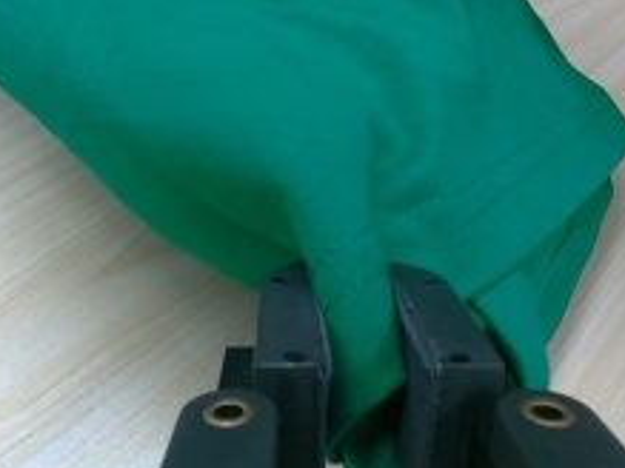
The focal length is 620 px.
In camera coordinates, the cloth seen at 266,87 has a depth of 13 cm.
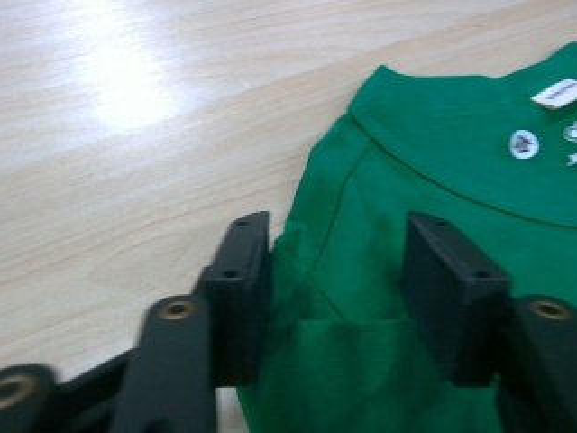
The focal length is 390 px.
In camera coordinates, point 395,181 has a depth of 11 cm.
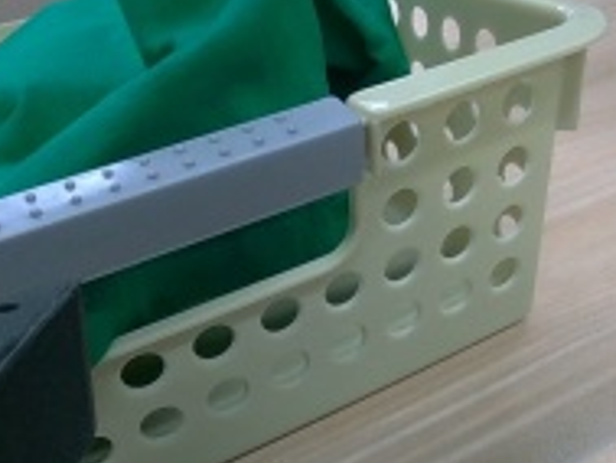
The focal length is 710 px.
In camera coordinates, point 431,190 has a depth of 15 cm.
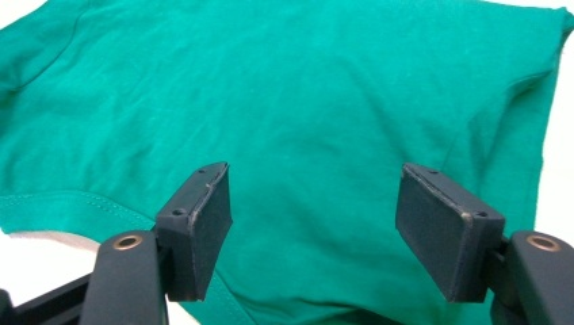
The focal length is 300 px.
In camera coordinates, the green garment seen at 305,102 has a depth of 17 cm.
